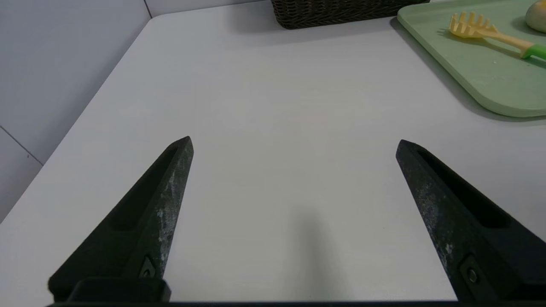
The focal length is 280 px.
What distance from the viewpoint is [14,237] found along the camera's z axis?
0.21 metres

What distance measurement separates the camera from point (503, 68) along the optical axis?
29.1 cm

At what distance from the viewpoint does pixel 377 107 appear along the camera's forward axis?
0.898ft

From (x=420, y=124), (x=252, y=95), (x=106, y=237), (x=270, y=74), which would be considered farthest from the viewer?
(x=270, y=74)

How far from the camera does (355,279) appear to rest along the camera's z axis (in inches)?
6.41

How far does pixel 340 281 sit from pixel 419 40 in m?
0.33

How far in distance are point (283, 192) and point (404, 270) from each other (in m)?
0.10

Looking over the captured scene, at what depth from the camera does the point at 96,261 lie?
2.55 inches

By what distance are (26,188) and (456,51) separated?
1.603 feet

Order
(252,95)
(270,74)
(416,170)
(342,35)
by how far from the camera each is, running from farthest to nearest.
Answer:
(342,35) > (270,74) > (252,95) > (416,170)

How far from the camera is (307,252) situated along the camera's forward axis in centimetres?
17.8

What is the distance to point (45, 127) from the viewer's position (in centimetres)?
29.3

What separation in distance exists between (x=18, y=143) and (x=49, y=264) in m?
0.14

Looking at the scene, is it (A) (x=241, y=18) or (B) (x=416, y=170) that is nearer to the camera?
(B) (x=416, y=170)

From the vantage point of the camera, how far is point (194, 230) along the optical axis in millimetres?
199

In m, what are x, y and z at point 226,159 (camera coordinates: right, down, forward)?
(-0.041, 0.004, 0.246)

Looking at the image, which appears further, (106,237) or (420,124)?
(420,124)

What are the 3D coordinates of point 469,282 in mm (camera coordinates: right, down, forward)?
(56, 36, 77)

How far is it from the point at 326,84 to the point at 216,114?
0.13 meters

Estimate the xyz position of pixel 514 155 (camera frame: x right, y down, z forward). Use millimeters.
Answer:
(189, 0, 213)

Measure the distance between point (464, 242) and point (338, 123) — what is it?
0.19 m

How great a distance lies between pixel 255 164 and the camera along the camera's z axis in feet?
0.78

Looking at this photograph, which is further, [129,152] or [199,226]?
[129,152]
